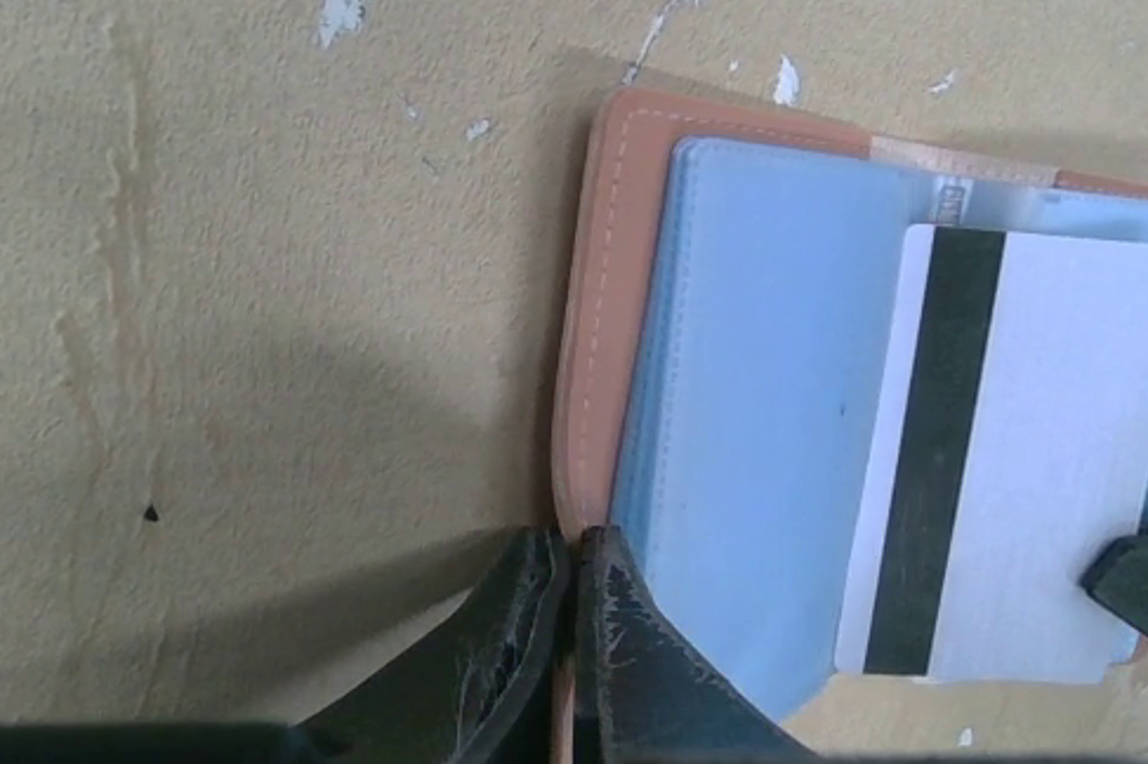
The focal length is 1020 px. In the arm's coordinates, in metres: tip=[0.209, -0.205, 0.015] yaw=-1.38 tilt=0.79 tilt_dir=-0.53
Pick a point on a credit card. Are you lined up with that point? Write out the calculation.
Credit card: at (1012, 449)
Spot straight below the gripper: (546, 531)
Offset right in the picture ~ 0.087 m
Offset up in the picture ~ 0.002 m
Picture right, in the arm's axes = (cos(yaw), sin(yaw)) = (cos(-1.38), sin(-1.38)) = (0.190, -0.982)
Picture up, in the arm's axes = (-sin(yaw), cos(yaw)) = (0.982, 0.190)
Move = offset right * picture right + offset up * picture up = 0.087 * (0.190, -0.982) + 0.002 * (0.982, 0.190) = (0.018, -0.085) m
New position = tip + move = (0.209, -0.205) + (0.018, -0.085) = (0.227, -0.290) m
Distance to move = sqrt(0.018**2 + (-0.085)**2) = 0.087 m
Lined up (within 0.02 m)? 0.087 >= 0.02, so no
